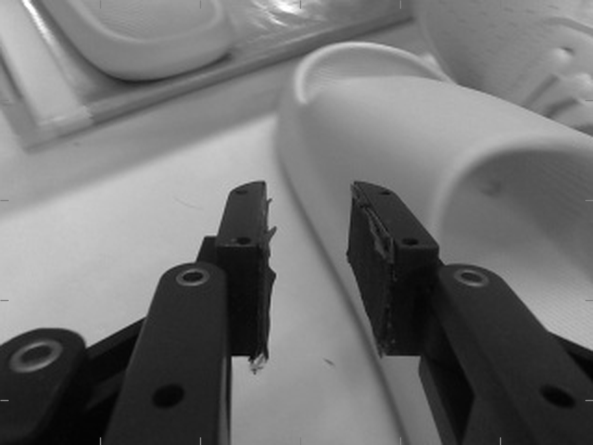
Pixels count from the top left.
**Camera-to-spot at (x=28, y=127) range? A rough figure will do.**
7 inches

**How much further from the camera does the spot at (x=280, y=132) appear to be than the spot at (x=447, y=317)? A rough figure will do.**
5 inches

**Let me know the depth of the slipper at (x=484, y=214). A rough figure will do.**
7 inches

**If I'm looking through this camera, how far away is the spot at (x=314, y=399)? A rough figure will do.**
6 inches

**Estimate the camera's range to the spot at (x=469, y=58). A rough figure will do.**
8 inches

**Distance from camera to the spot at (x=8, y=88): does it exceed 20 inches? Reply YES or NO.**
NO

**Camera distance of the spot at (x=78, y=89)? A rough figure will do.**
9 inches

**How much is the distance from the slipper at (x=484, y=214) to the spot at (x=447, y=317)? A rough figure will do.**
5 inches

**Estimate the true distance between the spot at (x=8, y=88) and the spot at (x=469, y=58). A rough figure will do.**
10 inches

